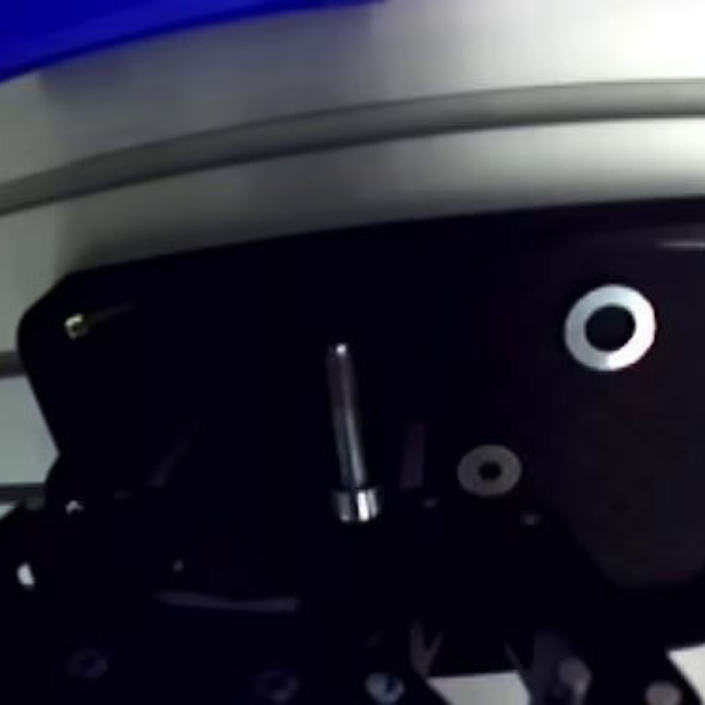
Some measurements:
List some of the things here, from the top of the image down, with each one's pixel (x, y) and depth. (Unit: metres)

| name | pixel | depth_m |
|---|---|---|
| silver metal washer | [636, 304] | 0.174 |
| silver metal bolt | [357, 499] | 0.192 |
| silver metal bolt | [90, 664] | 0.080 |

